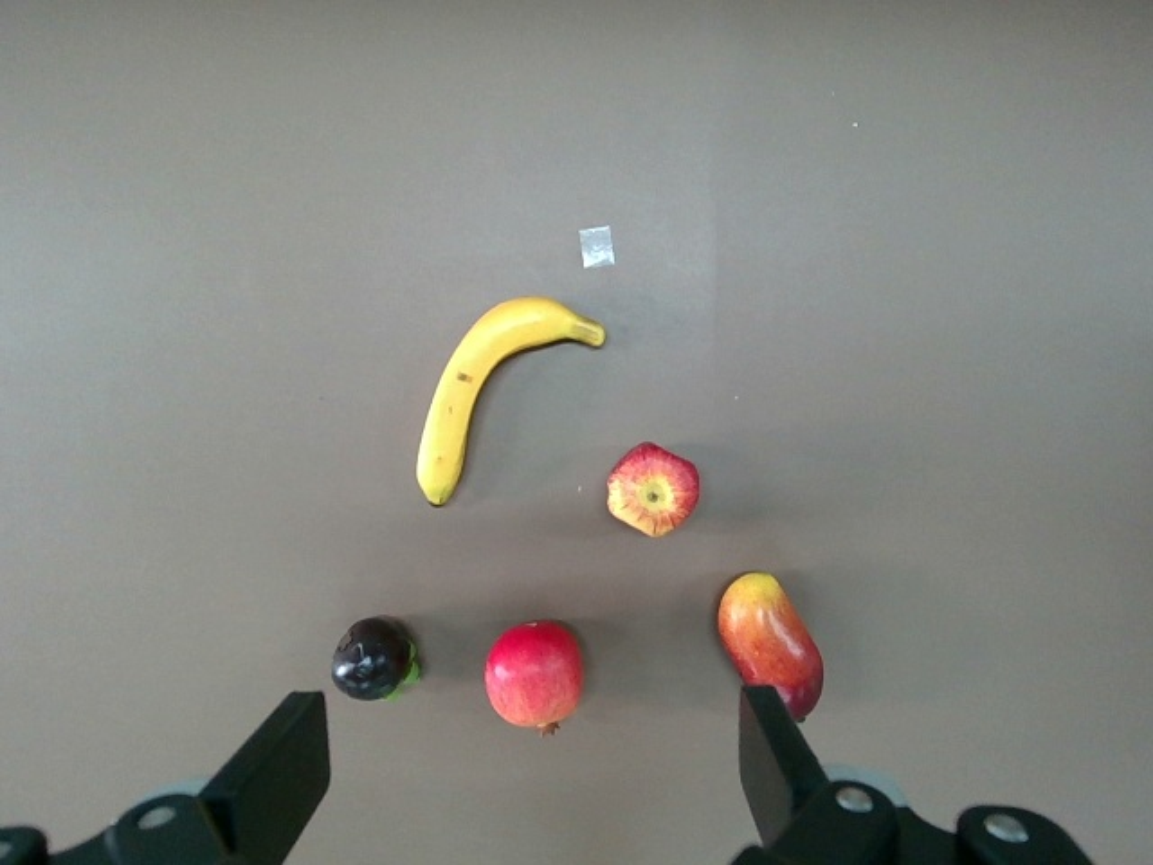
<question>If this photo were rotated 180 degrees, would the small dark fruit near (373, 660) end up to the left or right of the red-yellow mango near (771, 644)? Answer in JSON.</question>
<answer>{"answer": "right"}</answer>
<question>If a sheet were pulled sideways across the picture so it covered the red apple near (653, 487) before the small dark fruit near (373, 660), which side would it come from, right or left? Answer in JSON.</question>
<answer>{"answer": "right"}</answer>
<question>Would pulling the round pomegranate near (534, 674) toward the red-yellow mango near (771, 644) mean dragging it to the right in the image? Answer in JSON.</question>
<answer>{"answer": "yes"}</answer>
